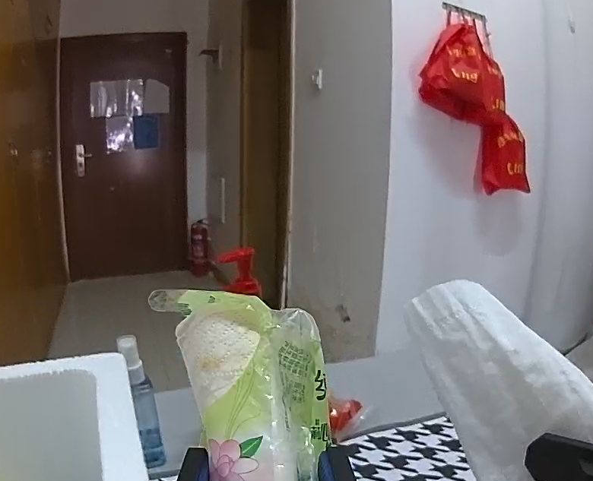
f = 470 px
true distance the surface at (200, 222) to the surface at (432, 191) ... 2.66 m.
farther target (the surface at (200, 222), the surface at (65, 444)) ... The surface at (200, 222).
camera depth of the surface at (4, 144) ... 1.58 m.
